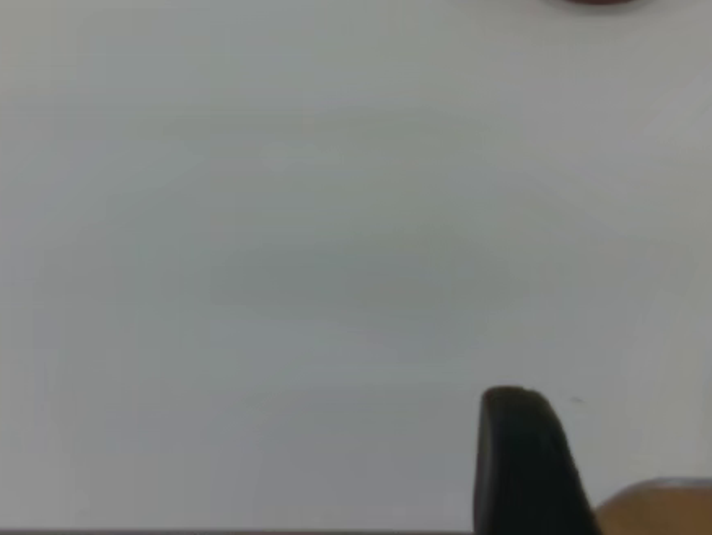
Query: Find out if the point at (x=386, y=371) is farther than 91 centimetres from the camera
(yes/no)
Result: no
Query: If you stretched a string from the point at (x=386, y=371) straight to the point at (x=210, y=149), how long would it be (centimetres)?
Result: That's roughly 16 centimetres.
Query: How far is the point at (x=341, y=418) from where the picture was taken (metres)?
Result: 0.48 metres, roughly.
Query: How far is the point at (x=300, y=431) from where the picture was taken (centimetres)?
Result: 48 centimetres from the camera.
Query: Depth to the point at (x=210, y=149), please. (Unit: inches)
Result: Roughly 21 inches from the viewpoint.
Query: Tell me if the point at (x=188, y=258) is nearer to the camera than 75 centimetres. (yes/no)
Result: yes
